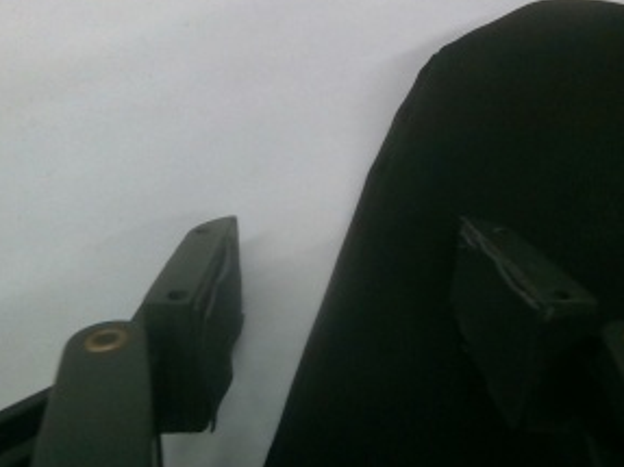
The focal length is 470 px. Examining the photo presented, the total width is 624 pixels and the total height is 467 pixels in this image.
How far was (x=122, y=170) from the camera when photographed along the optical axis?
0.12 metres

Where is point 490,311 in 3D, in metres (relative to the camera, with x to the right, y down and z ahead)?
(0.030, 0.013, 0.079)

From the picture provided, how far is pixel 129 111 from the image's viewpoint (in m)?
0.12

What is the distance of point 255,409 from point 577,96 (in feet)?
0.35

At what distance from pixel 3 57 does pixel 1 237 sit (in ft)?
0.17

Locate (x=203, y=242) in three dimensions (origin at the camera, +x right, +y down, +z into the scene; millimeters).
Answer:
(-20, 2, 84)

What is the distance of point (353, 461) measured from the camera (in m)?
0.08

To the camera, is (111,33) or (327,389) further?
(111,33)

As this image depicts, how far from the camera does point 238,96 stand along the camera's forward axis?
12.6 cm

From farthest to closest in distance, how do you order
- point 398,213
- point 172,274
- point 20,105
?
point 20,105, point 398,213, point 172,274

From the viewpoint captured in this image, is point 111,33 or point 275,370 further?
point 111,33

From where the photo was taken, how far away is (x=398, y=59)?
135 mm

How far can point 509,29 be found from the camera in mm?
127

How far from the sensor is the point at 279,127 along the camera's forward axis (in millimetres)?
124

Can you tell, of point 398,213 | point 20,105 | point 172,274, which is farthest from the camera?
point 20,105

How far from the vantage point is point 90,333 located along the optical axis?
0.07m

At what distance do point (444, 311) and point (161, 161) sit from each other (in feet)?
0.25

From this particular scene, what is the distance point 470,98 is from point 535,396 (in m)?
0.07

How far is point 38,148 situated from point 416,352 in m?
0.10

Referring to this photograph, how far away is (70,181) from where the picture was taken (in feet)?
0.37

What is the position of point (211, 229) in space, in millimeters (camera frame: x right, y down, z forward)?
(-19, -1, 90)
